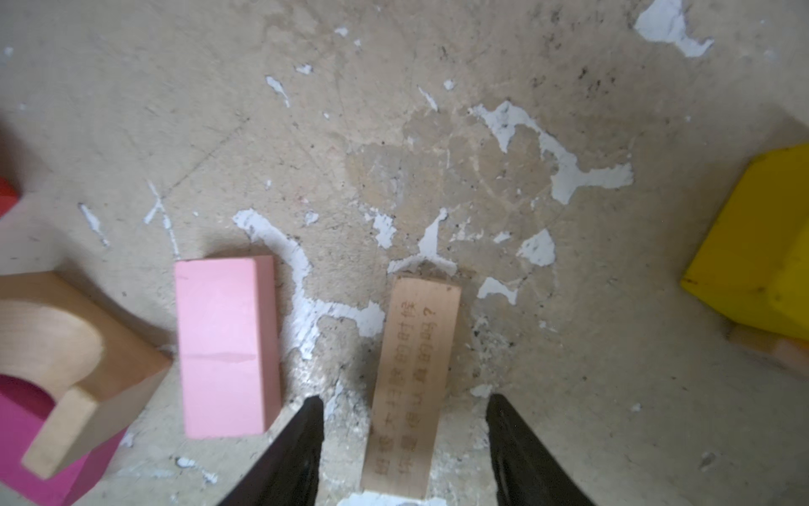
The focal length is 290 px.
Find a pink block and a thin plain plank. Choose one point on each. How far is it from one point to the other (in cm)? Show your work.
Pink block: at (228, 346), depth ≈ 10.1 cm
Thin plain plank: at (416, 351), depth ≈ 10.3 cm
Difference in the image plane ≈ 6.6 cm
Depth difference = 10.3 − 10.1 = 0.2 cm
Straight-line distance = √(difference in the image plane² + depth difference²) = √(6.6² + 0.2²) = 6.6 cm
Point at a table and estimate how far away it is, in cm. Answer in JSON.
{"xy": [395, 110], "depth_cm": 11.3}
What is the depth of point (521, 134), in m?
0.11
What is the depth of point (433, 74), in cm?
11.3
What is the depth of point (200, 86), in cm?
11.2
